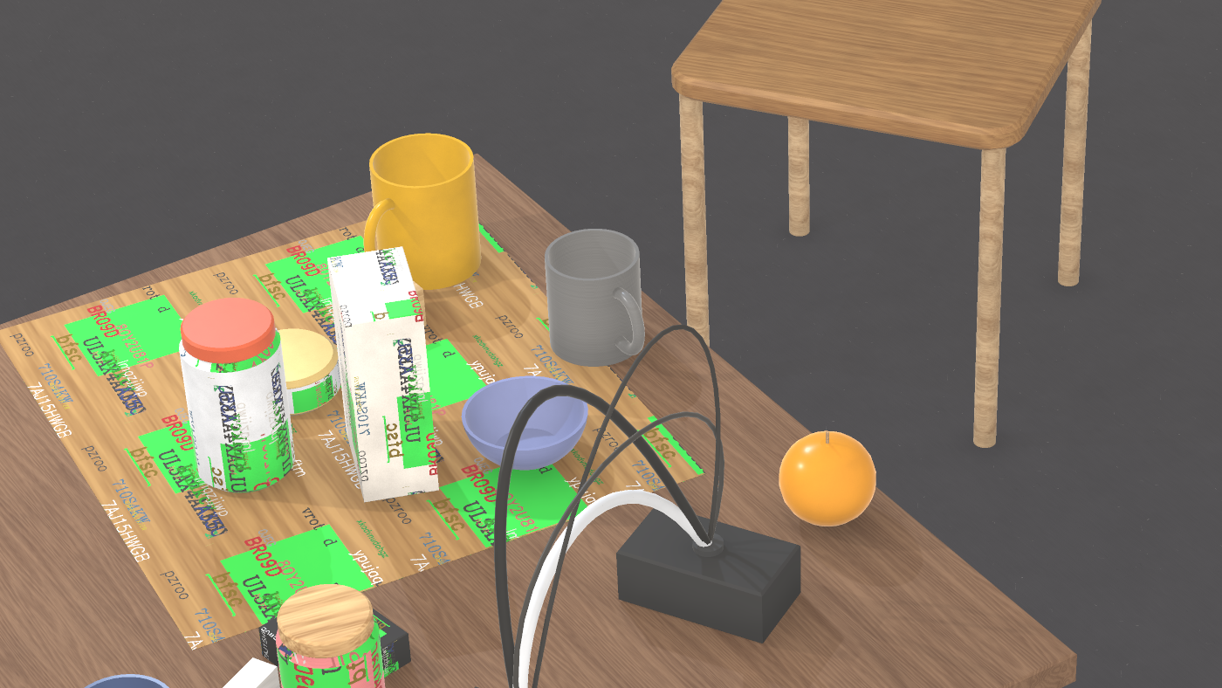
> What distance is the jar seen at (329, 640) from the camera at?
about 7.1 feet
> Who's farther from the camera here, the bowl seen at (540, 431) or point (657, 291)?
point (657, 291)
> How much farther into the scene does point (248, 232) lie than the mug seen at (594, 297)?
about 5.9 feet
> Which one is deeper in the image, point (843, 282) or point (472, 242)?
point (843, 282)
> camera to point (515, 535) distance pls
about 8.2 feet
